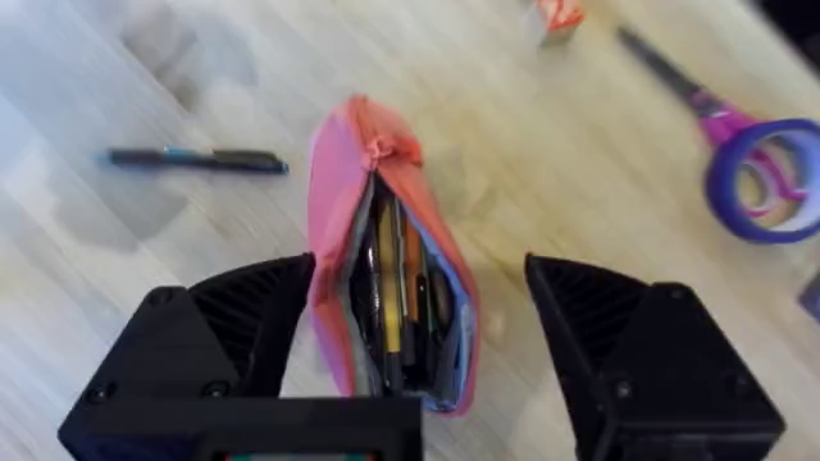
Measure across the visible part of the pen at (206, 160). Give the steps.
Actual size: about 14.6 cm
Opposite edges: (97, 157), (286, 163)
Size in pixels = sqrt((286 - 97)^2 + (163 - 157)^2) = 189 px
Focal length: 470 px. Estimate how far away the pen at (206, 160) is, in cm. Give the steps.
Distance from the camera = focal length * actual size / size in pixels = 470 * 14.6 / 189 = 36.3 cm
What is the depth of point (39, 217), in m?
0.356
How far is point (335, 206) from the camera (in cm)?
29.1
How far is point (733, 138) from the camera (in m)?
0.373
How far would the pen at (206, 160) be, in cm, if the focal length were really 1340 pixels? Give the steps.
Distance from the camera = focal length * actual size / size in pixels = 1340 * 14.6 / 189 = 103.5 cm
